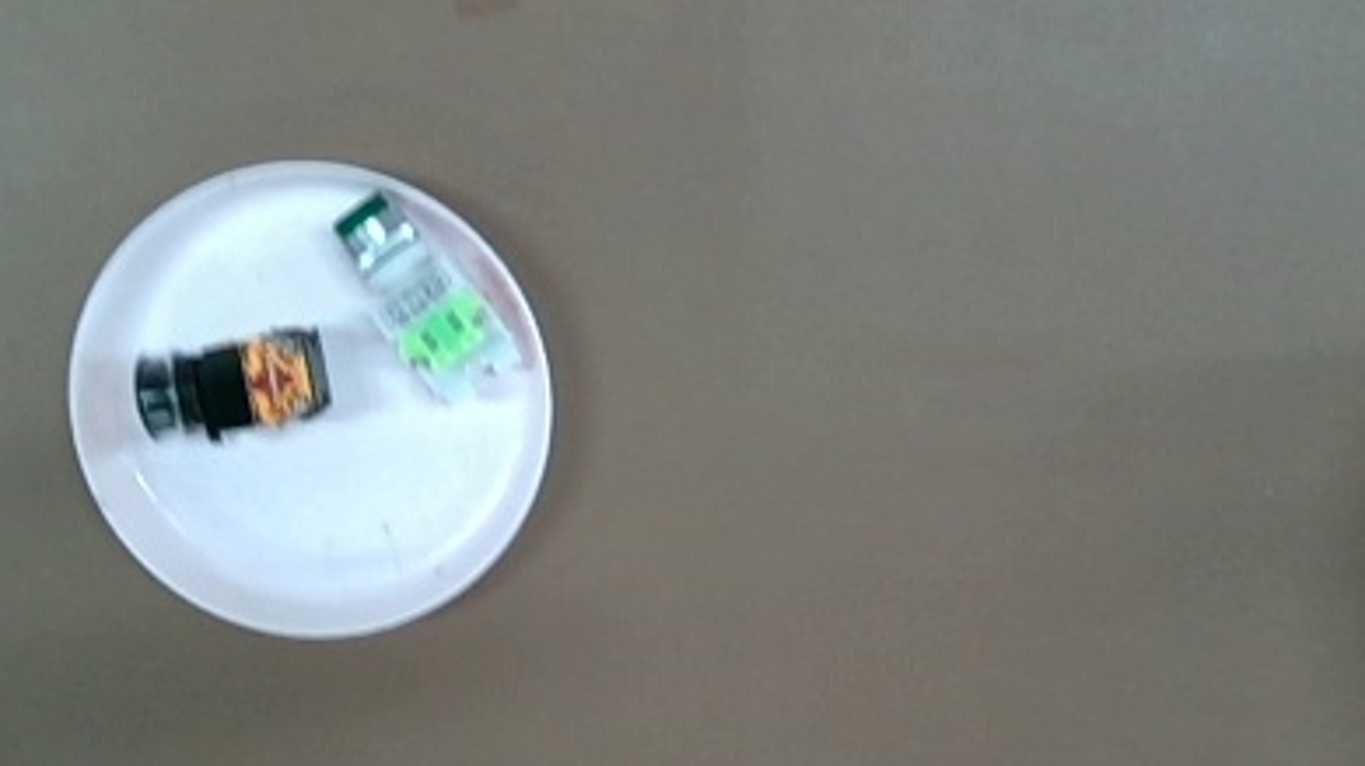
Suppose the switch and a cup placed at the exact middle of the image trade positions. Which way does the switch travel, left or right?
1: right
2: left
1
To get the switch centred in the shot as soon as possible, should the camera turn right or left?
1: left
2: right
1
